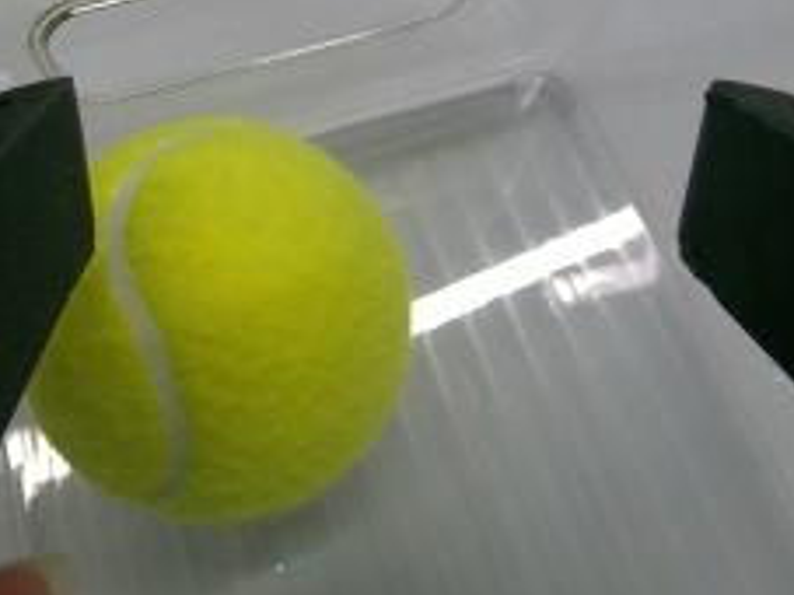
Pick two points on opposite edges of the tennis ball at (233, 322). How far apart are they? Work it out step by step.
True span ≈ 6.2 cm
Opposite edges: (179, 515), (286, 138)
Span in pixels = √((286 − 179)² + (515 − 138)²) = 392 px
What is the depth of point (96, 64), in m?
0.198
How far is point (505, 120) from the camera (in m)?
0.191
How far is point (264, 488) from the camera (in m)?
0.117
